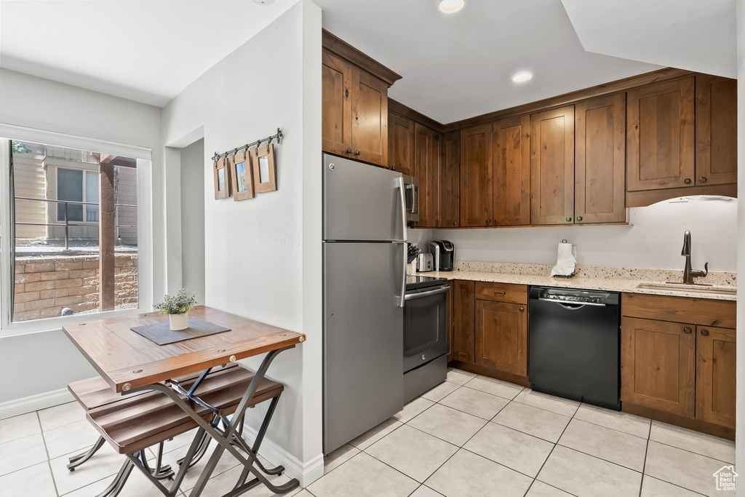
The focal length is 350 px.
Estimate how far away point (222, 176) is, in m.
2.516
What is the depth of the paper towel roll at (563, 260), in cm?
329.5
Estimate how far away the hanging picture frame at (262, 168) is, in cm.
213.1
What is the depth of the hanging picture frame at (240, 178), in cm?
231.4
